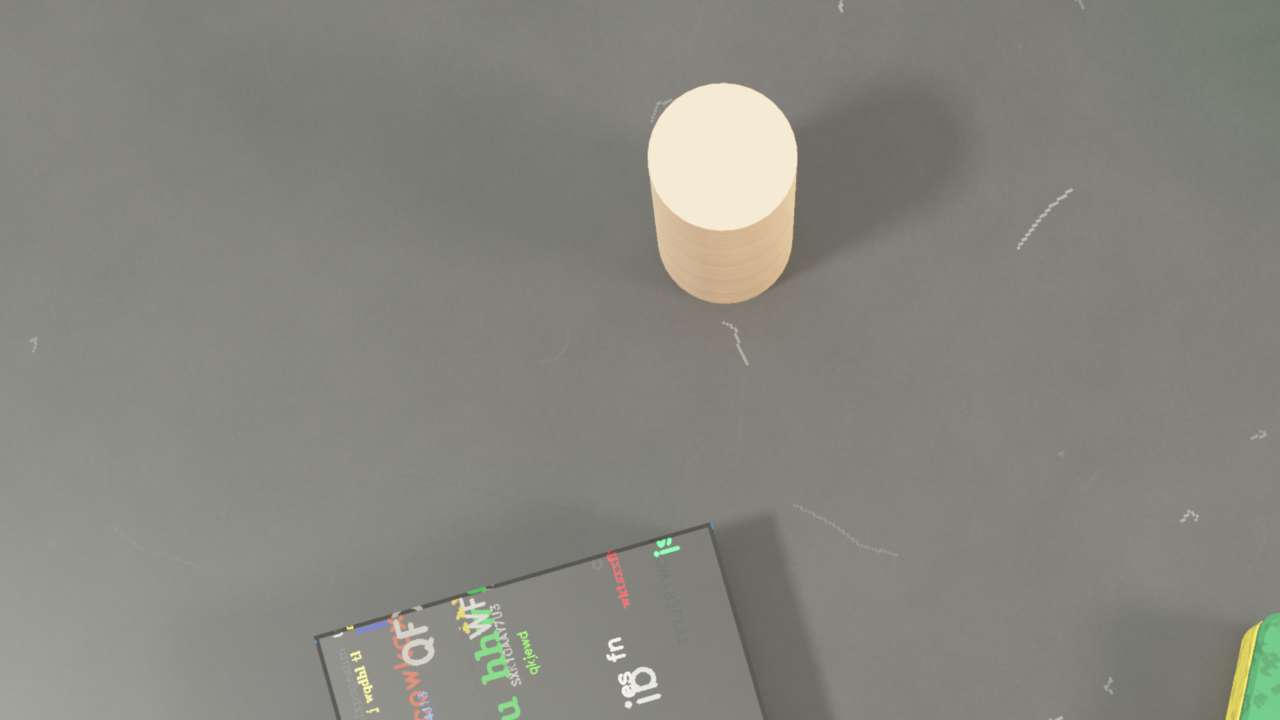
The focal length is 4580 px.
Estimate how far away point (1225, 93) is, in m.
0.809
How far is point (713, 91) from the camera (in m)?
0.730
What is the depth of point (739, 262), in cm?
76.2
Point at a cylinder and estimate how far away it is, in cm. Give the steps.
Position in the image: (723, 191)
Opposite edges: (652, 194), (794, 194)
Apparent span = 794 - 652 = 142 px
Physical span: about 2.3 cm
Depth = focal length * physical span / apparent span = 4580 * 2.3 / 142 = 74.2 cm
